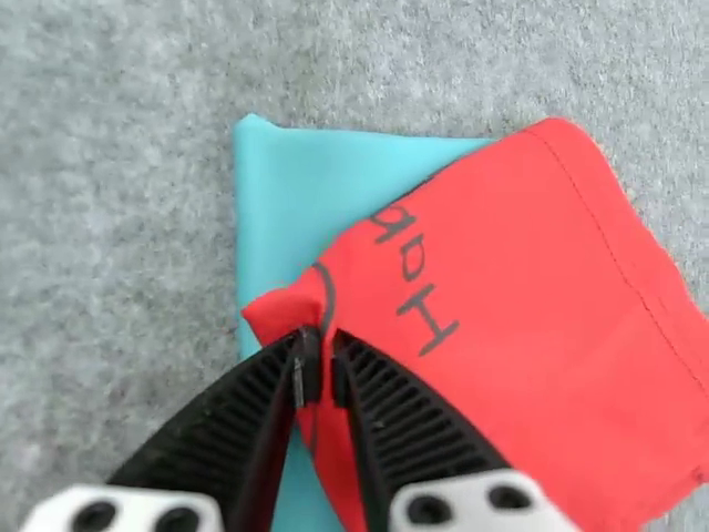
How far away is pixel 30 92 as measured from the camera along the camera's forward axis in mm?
130

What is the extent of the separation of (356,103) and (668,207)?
208 mm

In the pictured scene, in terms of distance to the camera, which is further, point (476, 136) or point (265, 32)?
point (476, 136)

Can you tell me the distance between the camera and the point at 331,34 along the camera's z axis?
185 millimetres

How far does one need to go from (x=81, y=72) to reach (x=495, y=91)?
0.552 ft

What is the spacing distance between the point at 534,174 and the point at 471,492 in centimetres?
14.0

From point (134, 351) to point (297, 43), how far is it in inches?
4.55

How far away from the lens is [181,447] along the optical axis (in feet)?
0.289

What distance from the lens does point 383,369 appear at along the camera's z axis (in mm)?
110

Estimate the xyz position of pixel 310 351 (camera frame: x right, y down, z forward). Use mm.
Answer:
(-8, 23, 125)

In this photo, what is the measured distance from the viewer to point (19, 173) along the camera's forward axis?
0.413 feet

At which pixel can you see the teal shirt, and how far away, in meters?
(300, 198), 0.161 meters

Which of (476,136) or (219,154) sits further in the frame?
(476,136)

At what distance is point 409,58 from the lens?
20.4 centimetres

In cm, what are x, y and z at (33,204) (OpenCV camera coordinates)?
(-7.7, -1.4, 12.6)

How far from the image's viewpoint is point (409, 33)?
0.673 feet

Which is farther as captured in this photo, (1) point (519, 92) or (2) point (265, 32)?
(1) point (519, 92)

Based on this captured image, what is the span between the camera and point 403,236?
0.162 meters
